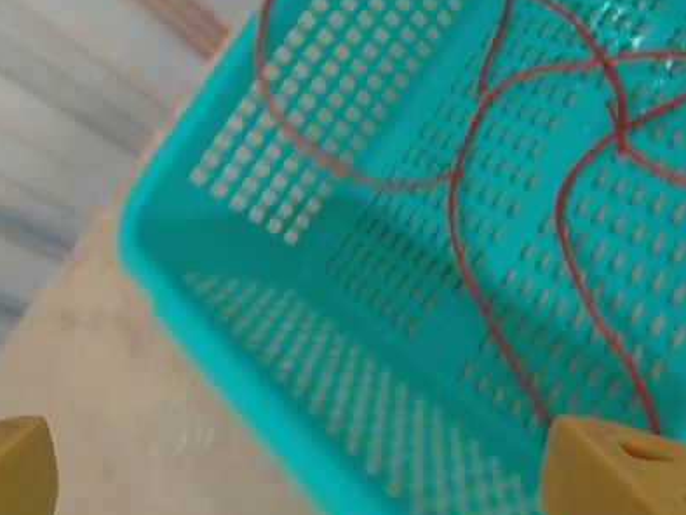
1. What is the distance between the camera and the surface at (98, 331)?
473 mm
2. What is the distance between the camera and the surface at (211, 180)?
342 mm
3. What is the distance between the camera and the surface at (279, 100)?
345 mm
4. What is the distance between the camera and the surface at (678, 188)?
300 mm
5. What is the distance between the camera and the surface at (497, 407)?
309 mm
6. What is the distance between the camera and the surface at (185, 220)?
341 mm
